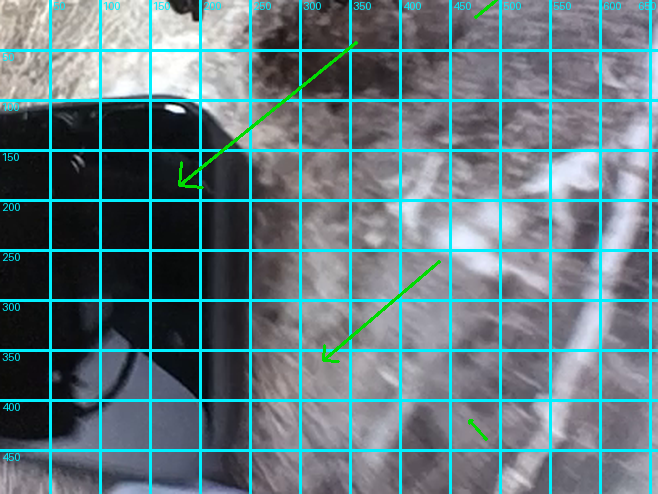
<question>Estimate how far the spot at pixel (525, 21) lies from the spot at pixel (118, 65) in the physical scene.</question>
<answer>roughly 9 cm</answer>
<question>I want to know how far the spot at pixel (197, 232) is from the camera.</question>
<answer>roughly 10 cm</answer>
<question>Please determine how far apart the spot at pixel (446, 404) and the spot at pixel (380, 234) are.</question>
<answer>roughly 4 cm</answer>
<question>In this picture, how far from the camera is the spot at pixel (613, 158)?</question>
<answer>roughly 11 cm</answer>
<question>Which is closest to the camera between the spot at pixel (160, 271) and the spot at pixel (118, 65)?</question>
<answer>the spot at pixel (160, 271)</answer>
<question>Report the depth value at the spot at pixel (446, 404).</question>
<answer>roughly 11 cm</answer>
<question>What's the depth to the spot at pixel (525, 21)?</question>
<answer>roughly 12 cm</answer>
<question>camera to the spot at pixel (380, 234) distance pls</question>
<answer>roughly 11 cm</answer>
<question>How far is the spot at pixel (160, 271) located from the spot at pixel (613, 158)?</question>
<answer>roughly 10 cm</answer>
